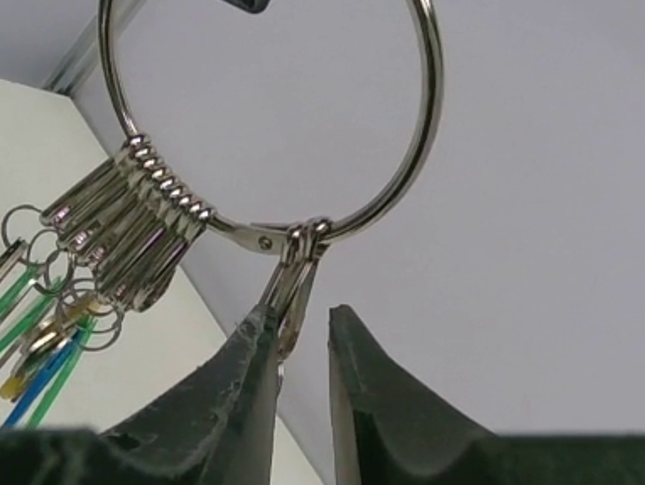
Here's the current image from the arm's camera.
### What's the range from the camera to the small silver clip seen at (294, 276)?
Its depth is about 6.0 inches.

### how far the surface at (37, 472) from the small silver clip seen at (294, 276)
Around 4.7 inches.

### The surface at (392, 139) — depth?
Estimated at 27.9 inches.

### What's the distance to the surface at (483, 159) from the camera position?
That's 26.2 inches.

